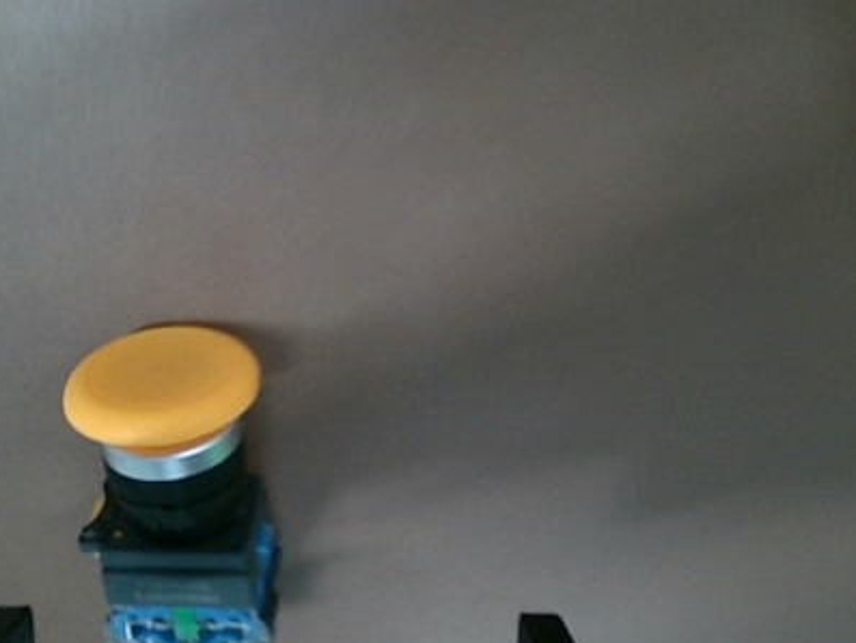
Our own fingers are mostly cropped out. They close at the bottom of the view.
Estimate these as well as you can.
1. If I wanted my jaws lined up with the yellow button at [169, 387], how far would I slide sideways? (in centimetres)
Left 2.3cm.
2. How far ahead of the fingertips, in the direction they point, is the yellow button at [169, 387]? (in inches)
Approximately 0.3in.
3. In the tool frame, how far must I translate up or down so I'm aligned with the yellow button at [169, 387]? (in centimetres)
Up 4.8cm.
